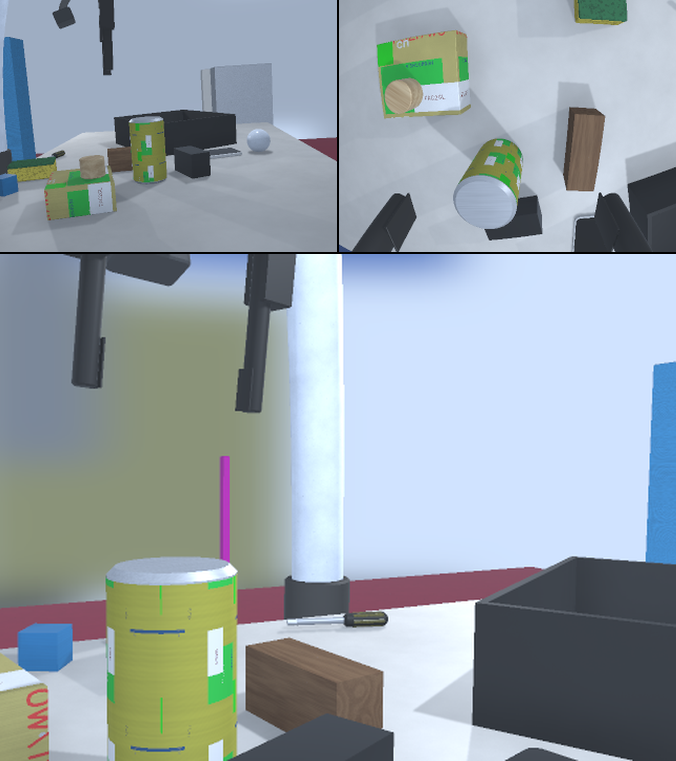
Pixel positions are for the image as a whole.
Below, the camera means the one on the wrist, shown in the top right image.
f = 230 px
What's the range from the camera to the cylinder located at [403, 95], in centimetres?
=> 24.6 cm or so.
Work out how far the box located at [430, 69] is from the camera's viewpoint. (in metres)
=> It's roughly 0.266 m from the lens.
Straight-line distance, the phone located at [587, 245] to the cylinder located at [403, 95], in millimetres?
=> Best guess: 372 mm.
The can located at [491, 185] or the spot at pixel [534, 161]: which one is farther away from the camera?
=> the spot at pixel [534, 161]
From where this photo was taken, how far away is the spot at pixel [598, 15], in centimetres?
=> The spot at pixel [598, 15] sits about 23.6 cm away.
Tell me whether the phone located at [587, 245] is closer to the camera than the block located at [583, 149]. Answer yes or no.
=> No
